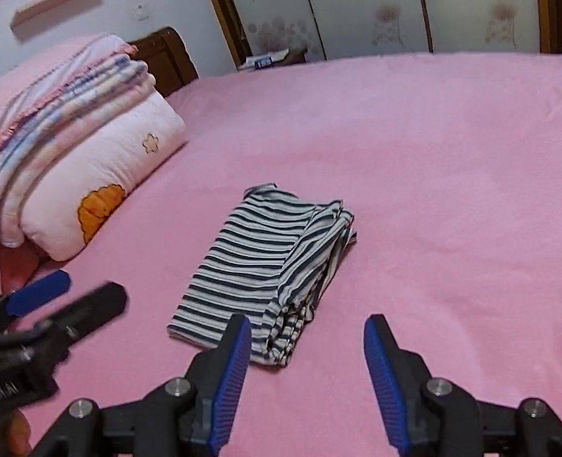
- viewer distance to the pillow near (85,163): 0.78 metres
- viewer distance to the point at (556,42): 1.56 metres
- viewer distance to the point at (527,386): 0.26 metres
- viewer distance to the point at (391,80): 1.02 metres
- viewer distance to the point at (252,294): 0.46 metres
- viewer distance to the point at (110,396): 0.44 metres
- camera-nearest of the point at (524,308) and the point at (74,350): The point at (524,308)
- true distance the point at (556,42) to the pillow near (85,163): 2.94 metres
